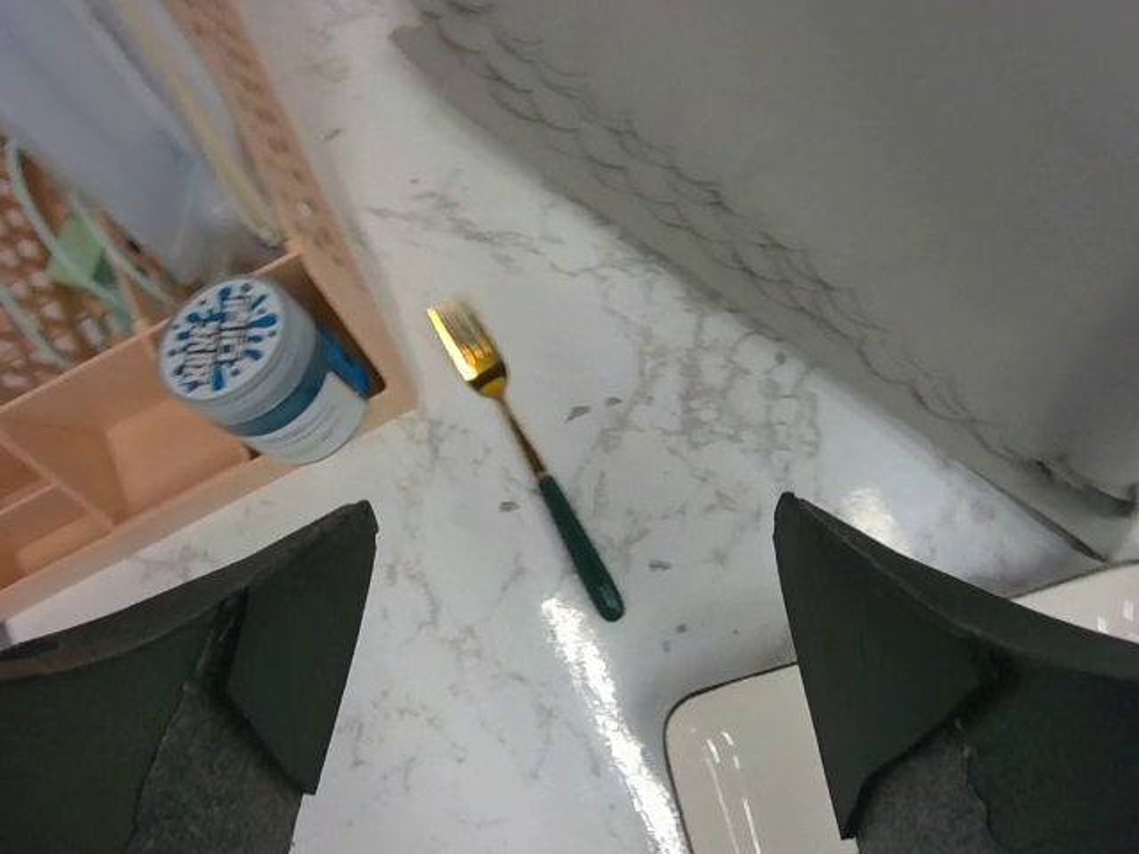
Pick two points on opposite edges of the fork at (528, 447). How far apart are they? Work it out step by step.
True span ≈ 19.4 cm
Edges: (445, 304), (624, 612)
Span in pixels = sqrt((624 - 445)^2 + (612 - 304)^2) = 356 px
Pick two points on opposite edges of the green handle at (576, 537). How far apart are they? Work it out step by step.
True span ≈ 8.3 cm
Edges: (544, 473), (617, 620)
Span in pixels = sqrt((617 - 544)^2 + (620 - 473)^2) = 164 px
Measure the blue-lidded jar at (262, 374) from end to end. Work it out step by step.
True span ≈ 9.0 cm
Edges: (187, 302), (338, 447)
Span in pixels = sqrt((338 - 187)^2 + (447 - 302)^2) = 209 px
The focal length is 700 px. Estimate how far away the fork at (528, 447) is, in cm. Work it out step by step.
Depth = focal length * true span / span in pixels = 700 * 19.4 / 356 = 38.1 cm
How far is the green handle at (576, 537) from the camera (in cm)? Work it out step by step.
Depth = focal length * true span / span in pixels = 700 * 8.3 / 164 = 35.4 cm
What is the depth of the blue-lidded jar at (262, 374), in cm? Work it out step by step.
Depth = focal length * true span / span in pixels = 700 * 9.0 / 209 = 30.1 cm
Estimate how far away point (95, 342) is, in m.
0.398
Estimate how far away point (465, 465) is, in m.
0.381
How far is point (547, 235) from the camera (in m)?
0.396
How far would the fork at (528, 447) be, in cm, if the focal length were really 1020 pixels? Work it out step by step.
Depth = focal length * true span / span in pixels = 1020 * 19.4 / 356 = 55.6 cm
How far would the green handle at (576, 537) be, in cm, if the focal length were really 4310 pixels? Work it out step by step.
Depth = focal length * true span / span in pixels = 4310 * 8.3 / 164 = 218.1 cm
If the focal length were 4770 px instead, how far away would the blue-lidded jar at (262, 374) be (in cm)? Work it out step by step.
Depth = focal length * true span / span in pixels = 4770 * 9.0 / 209 = 205.4 cm
